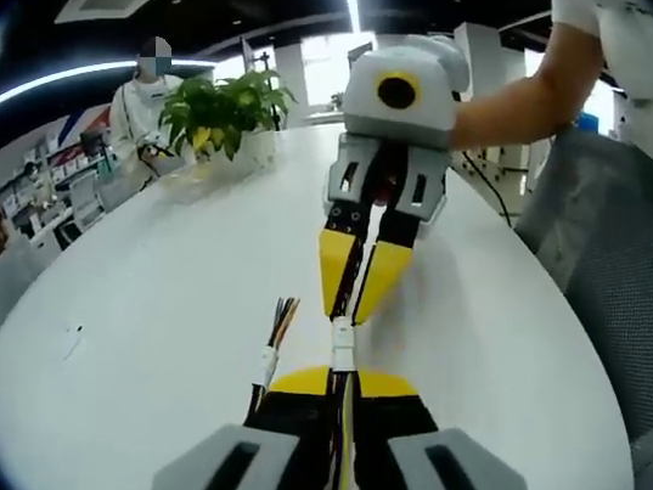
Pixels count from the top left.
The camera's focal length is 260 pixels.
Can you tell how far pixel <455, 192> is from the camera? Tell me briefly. Around 15.8 in.
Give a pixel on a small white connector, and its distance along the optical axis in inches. <342, 342>, 5.1 in
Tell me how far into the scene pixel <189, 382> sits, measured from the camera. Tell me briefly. Somewhere near 6.5 in.
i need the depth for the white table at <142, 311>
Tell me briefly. 9.7 in or so.
